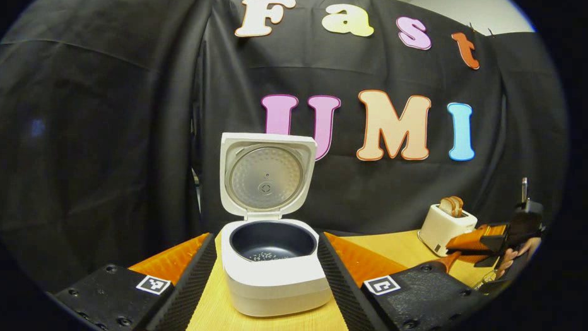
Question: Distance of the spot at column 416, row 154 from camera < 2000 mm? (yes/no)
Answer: yes

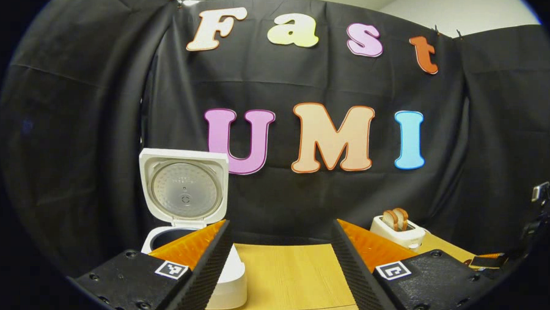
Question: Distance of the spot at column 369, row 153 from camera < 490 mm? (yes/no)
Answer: no

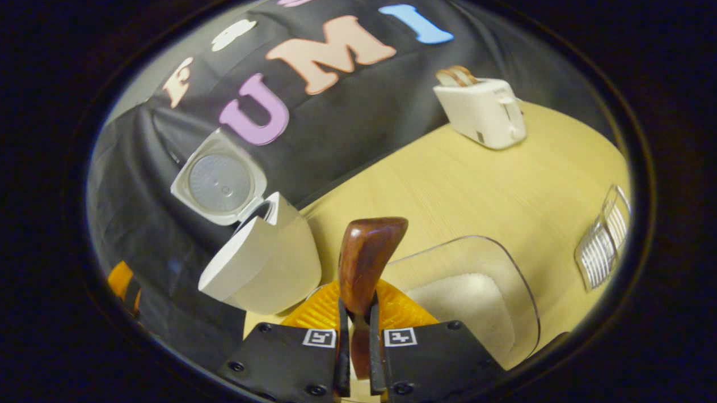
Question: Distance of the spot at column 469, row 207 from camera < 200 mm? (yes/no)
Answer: no

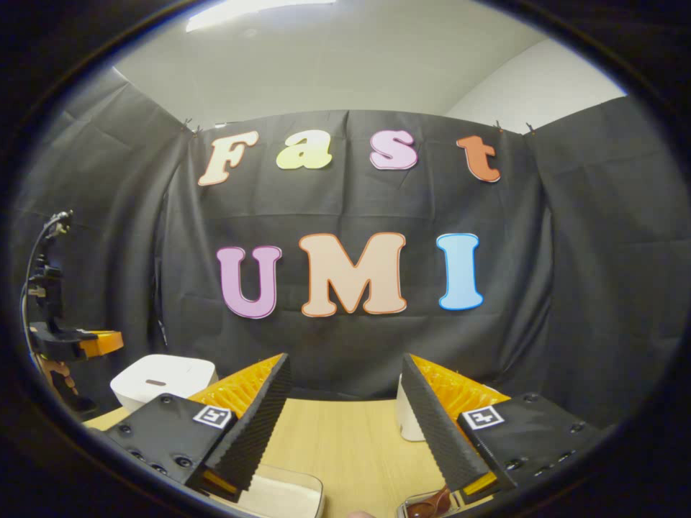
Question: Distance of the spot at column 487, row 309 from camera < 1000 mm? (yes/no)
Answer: yes

